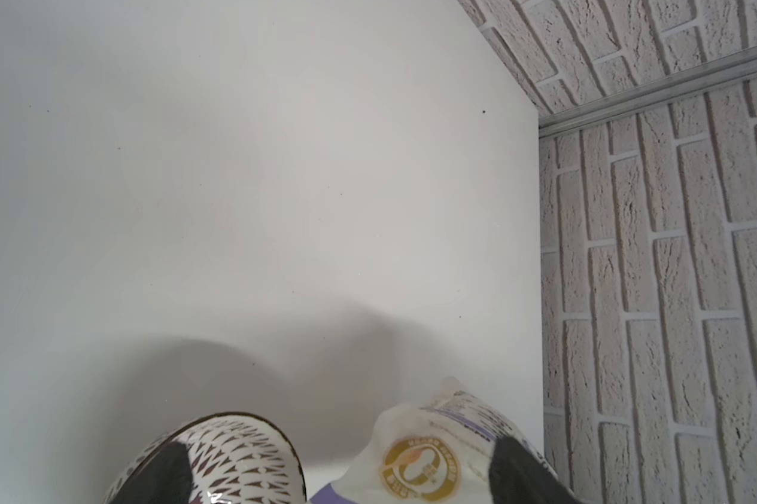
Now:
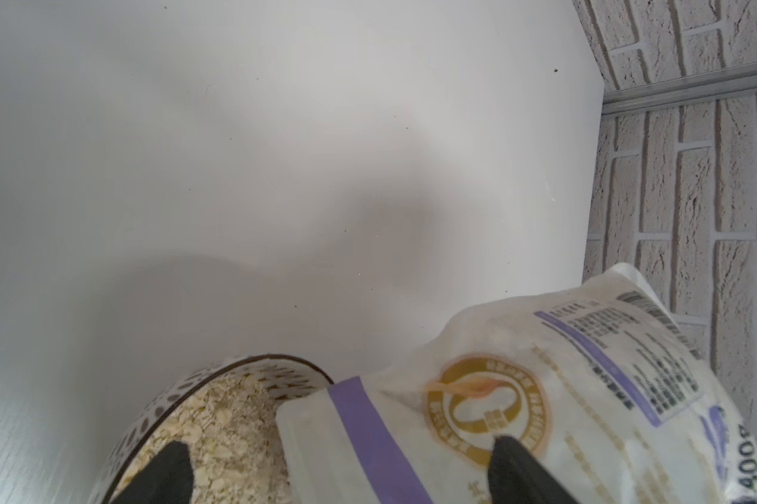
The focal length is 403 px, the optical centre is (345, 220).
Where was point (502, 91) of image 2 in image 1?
[431, 142]
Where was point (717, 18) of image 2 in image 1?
[619, 47]
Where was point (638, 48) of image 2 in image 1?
[559, 78]
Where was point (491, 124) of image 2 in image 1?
[423, 173]
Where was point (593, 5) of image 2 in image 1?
[512, 48]
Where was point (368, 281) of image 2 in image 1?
[318, 332]
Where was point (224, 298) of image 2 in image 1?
[187, 368]
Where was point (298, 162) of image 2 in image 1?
[242, 244]
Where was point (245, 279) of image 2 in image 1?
[204, 350]
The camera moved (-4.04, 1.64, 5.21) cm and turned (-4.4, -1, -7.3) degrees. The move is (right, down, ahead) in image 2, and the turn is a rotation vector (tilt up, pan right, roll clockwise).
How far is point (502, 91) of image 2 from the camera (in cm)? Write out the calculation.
Same point in image 1: (431, 142)
Lens distortion: small, but non-square pixels can throw off triangulation
Depth ≈ 42.2 cm
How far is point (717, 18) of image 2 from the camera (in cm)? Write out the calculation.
Same point in image 1: (619, 47)
Lens distortion: small, but non-square pixels can throw off triangulation
Depth ≈ 56.0 cm
